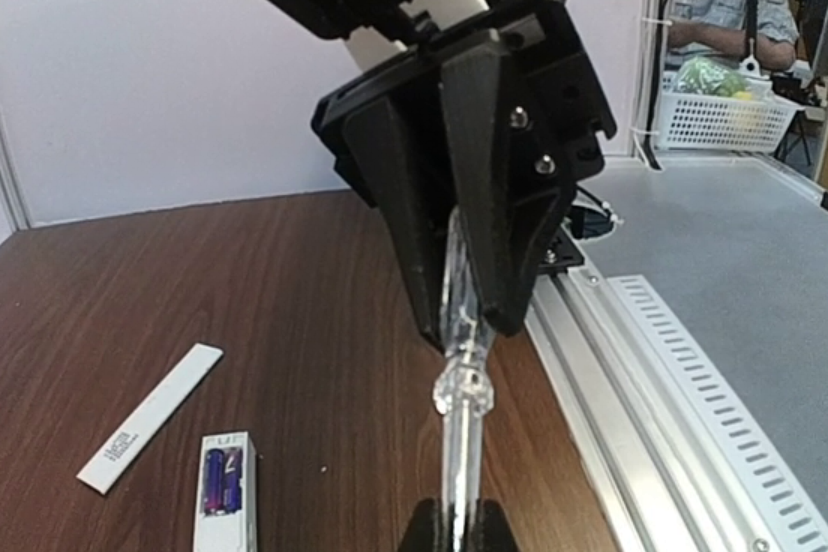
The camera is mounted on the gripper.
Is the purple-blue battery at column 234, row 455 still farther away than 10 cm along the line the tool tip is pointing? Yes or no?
Yes.

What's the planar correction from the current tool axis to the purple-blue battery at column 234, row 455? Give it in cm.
12.8 cm to the left, 12.2 cm down.

